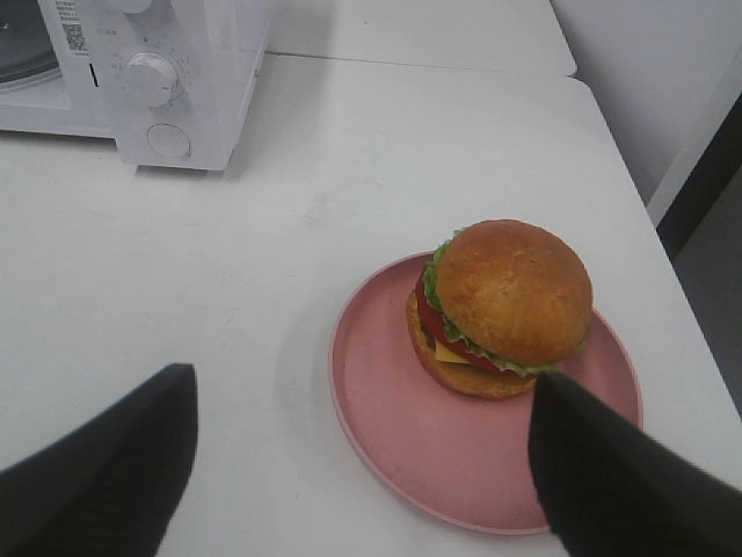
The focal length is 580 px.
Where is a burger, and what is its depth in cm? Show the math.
Position in the image: (510, 304)
Edge pixels: (424, 367), (570, 247)
Size in the image = √((570 - 424)² + (367 - 247)²) = 189 px
Physical size ≈ 11.6 cm
Distance from the camera = focal length · physical size / size in the image = 580 · 11.6 / 189 = 35.6 cm
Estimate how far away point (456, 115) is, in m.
0.609
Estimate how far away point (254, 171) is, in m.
0.533
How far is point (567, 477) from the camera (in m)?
0.106
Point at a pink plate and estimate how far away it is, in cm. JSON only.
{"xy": [394, 406], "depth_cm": 36.6}
